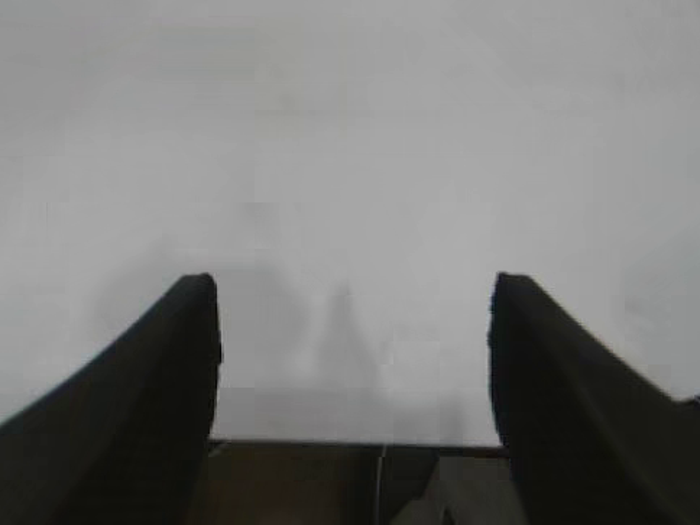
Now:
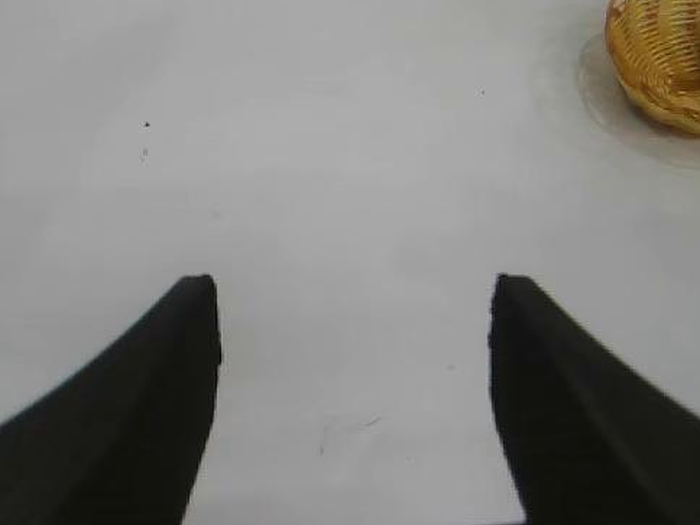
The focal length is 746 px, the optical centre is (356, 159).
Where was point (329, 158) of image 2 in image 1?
[427, 15]
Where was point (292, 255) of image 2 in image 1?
[373, 137]
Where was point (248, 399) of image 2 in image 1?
[311, 298]
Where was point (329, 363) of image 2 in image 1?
[401, 270]
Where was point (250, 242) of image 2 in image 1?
[326, 115]
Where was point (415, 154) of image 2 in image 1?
[533, 20]
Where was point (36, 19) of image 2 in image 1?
out of view
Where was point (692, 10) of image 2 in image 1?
out of view
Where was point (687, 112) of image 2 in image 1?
out of view
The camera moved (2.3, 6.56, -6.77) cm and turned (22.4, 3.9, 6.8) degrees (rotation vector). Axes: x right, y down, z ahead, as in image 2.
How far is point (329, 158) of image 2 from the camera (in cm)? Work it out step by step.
Match in image 1: (427, 15)
Lens distortion: small
Without the rotation = (427, 15) rotated by (-22.4, -3.9, -6.8) degrees = (376, 305)
Shift in y = 305 − 158 = 147 px
Pixels from centre = 305 − 159 = 146 px
Depth = (focal length × move down − pixels from centre × move ahead) / shift = (746 × 6.56 − 146 × (-6.77)) / 147 = (4893.76 − (-988.42)) / 147 = 5882.18 / 147 = 40.0 cm
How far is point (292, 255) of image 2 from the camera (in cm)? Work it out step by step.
Match in image 1: (373, 137)
Lens distortion: small
Without the rotation = (373, 137) rotated by (-22.4, -3.9, -6.8) degrees = (336, 442)
Shift in y = 442 − 255 = 187 px
Pixels from centre = 442 − 159 = 283 px
Depth = (focal length × move down − pixels from centre × move ahead) / shift = (746 × 6.56 − 283 × (-6.77)) / 187 = (4893.76 − (-1915.91)) / 187 = 6809.67 / 187 = 36.4 cm
